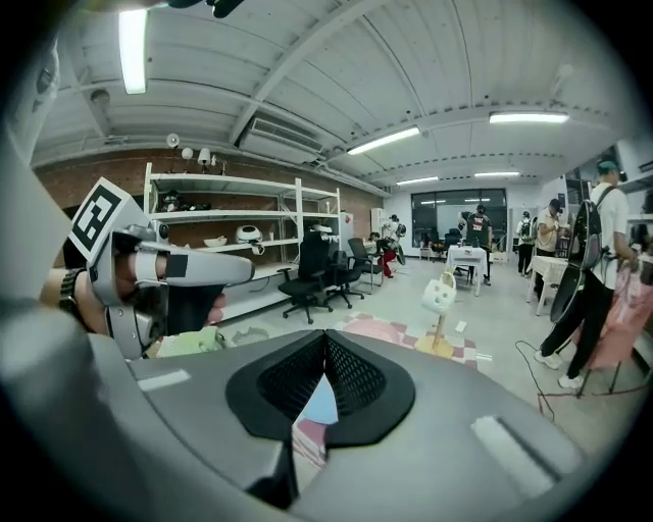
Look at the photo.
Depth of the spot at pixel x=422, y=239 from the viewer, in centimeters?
Around 503.3 cm.
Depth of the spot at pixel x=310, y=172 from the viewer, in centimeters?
Around 317.6 cm.
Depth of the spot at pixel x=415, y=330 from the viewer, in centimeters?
Around 60.6 cm.
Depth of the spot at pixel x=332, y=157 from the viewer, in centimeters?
Around 285.9 cm.
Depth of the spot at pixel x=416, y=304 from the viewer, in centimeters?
Around 206.5 cm.
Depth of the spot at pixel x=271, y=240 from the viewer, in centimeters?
Around 217.6 cm.
